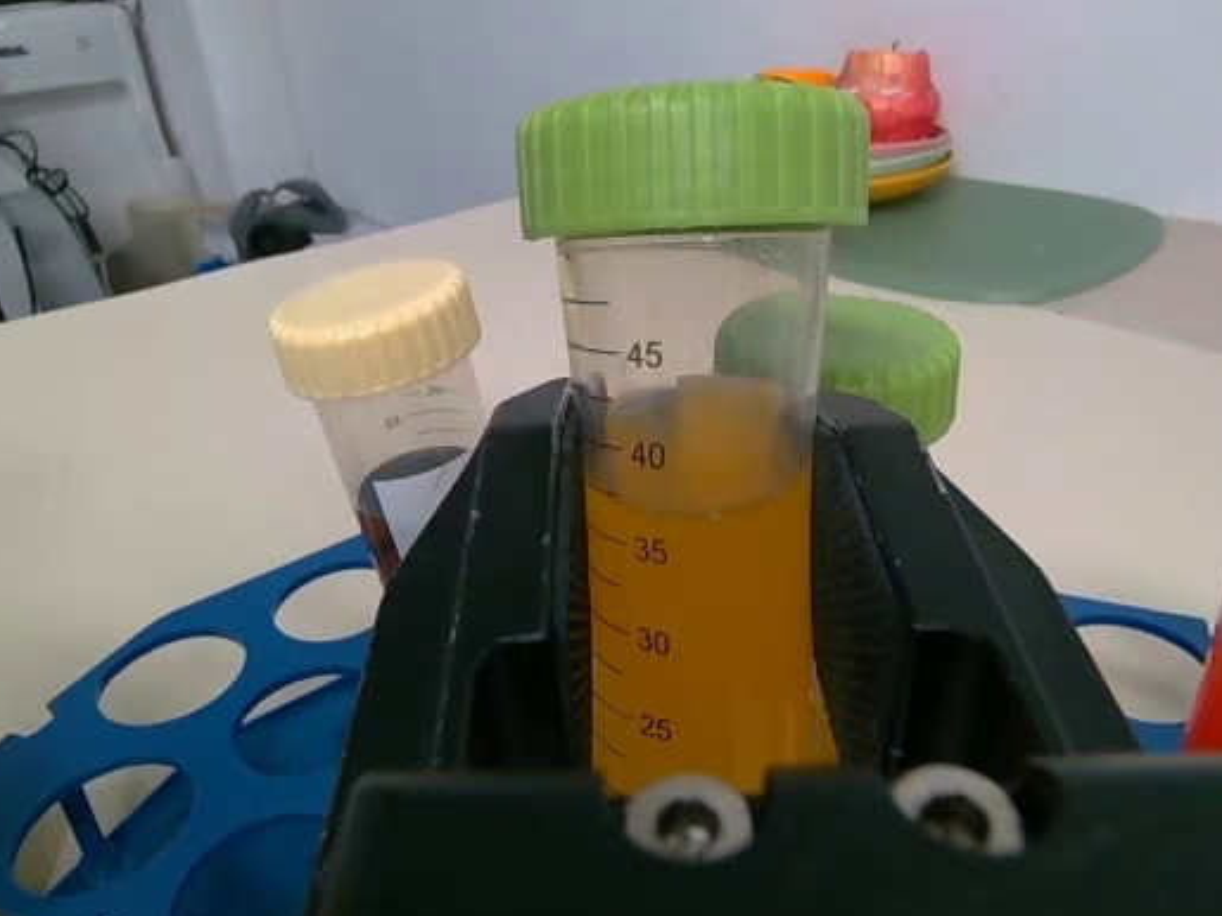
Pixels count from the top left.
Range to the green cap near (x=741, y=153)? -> Close to 7 cm.
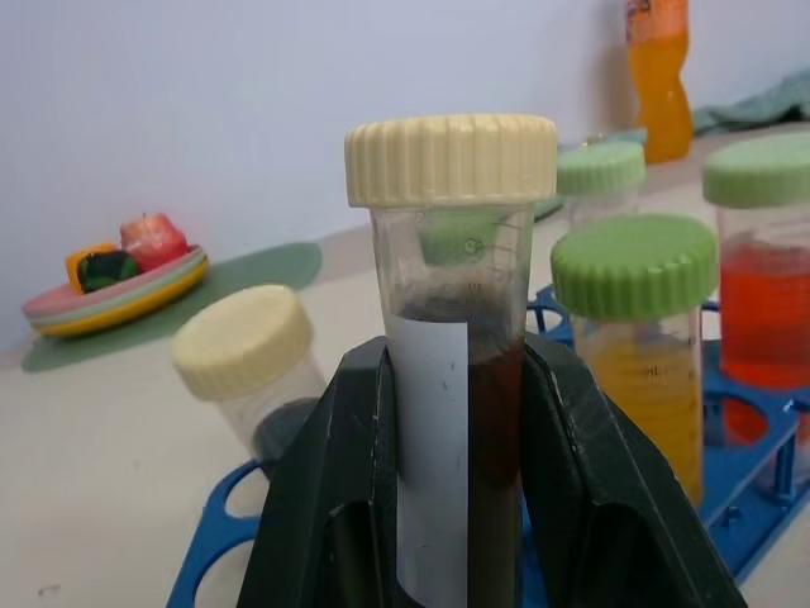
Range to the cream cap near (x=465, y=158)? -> Close to 7 cm.
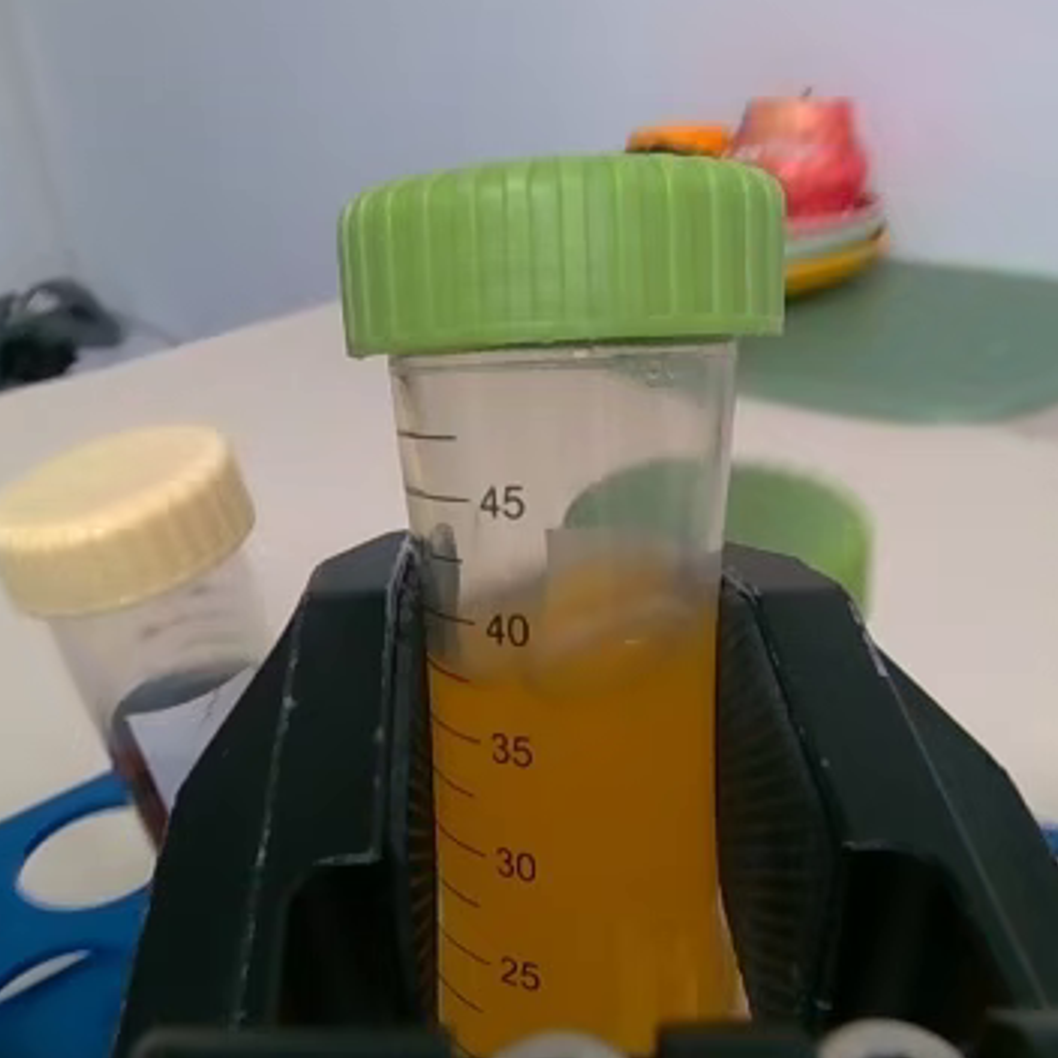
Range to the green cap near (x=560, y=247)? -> Close to 7 cm.
